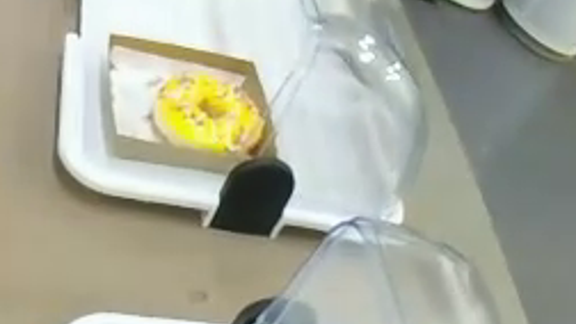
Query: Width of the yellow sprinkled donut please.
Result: 3.7 in
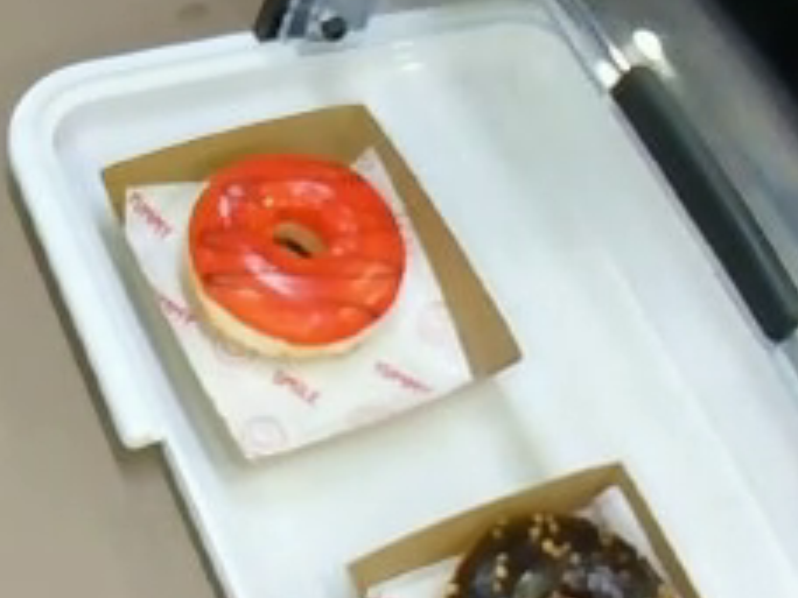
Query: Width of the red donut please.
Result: 3.4 in
